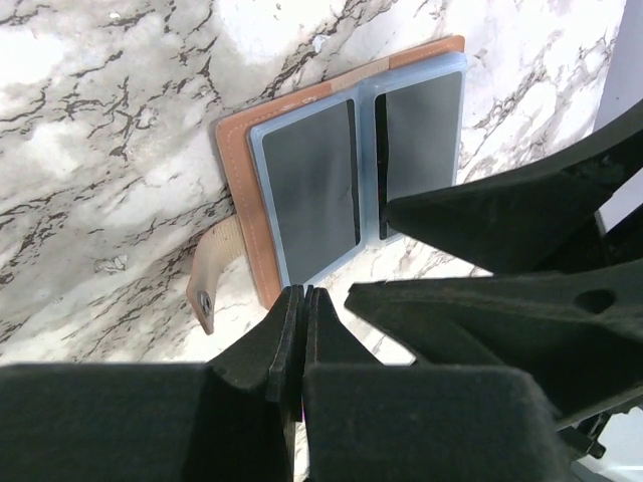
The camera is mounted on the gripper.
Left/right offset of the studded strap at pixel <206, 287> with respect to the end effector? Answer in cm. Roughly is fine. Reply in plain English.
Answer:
Looks like 4 centimeters left.
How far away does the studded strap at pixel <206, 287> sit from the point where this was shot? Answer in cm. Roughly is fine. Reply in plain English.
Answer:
The camera is 15 centimeters from the studded strap at pixel <206, 287>.
